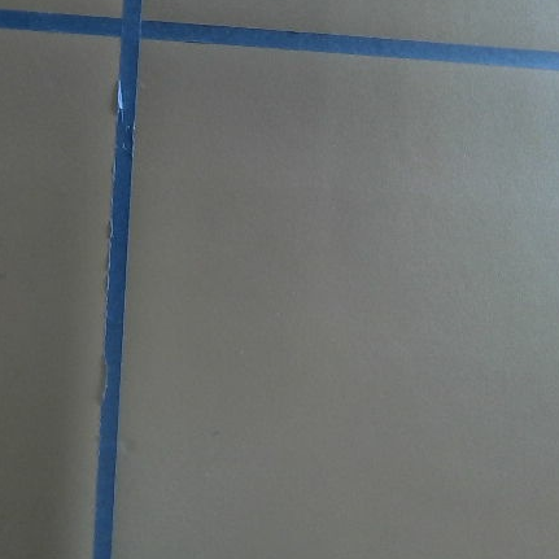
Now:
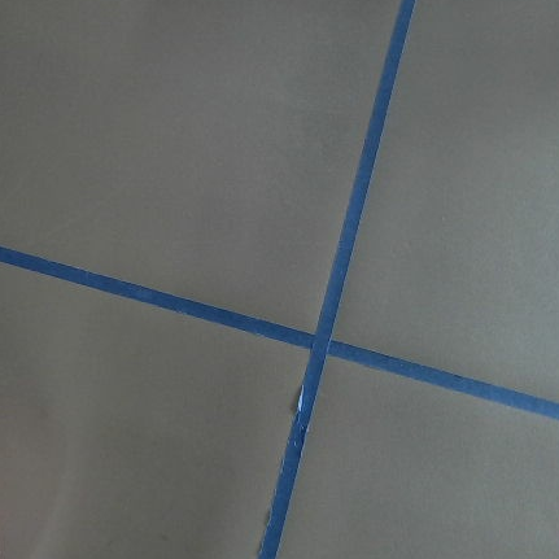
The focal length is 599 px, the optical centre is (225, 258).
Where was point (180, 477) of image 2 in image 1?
[3, 210]
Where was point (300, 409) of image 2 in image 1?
[121, 106]
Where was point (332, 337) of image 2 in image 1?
[142, 17]
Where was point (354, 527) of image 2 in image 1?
[204, 218]
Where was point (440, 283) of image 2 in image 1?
out of view
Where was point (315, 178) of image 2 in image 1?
out of view
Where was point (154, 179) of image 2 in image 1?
out of view
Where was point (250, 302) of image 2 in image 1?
out of view
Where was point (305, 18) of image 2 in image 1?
out of view
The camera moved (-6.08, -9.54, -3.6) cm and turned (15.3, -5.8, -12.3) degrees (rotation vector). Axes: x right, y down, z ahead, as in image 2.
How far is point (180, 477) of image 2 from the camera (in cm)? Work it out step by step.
Match in image 1: (3, 210)
Lens distortion: small
Without the rotation = (3, 210) rotated by (-15.3, 5.8, 12.3) degrees = (67, 330)
Disparity in y = 330 - 477 = -147 px
Pixels from centre = 330 - 258 = 72 px
Depth = (focal length × move down - pixels from centre × move ahead) / disparity = (599 × (-9.54) - 72 × (-3.6)) / (-147) = (-5714.46 - (-259.2)) / (-147) = -5455.26 / (-147) = 37.1 cm
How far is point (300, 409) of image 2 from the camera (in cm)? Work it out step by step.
Match in image 1: (121, 106)
Lens distortion: small
Without the rotation = (121, 106) rotated by (-15.3, 5.8, 12.3) degrees = (201, 257)
Disparity in y = 257 - 409 = -152 px
Pixels from centre = 257 - 258 = -1 px
Depth = (focal length × move down - pixels from centre × move ahead) / disparity = (599 × (-9.54) - (-1) × (-3.6)) / (-152) = (-5714.46 - 3.6) / (-152) = -5718.06 / (-152) = 37.6 cm
